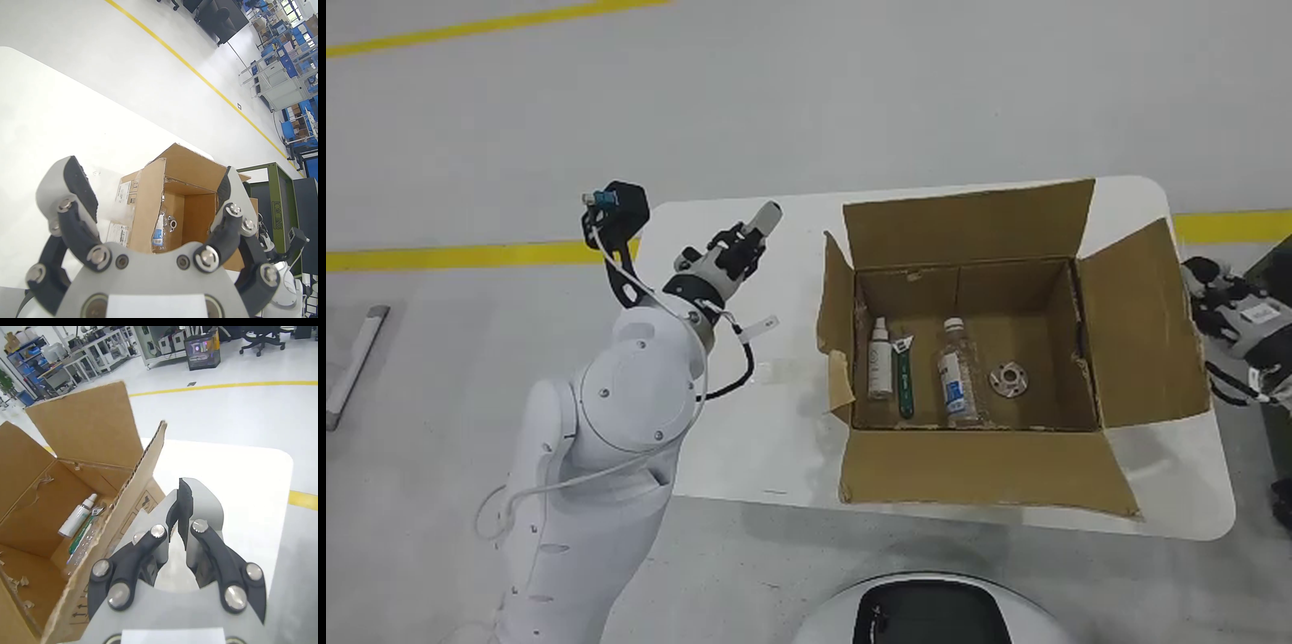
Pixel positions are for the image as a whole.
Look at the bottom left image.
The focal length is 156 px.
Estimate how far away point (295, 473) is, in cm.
97.8
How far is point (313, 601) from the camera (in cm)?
61.9
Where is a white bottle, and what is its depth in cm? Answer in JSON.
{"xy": [77, 516], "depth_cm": 42.0}
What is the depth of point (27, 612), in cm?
17.8
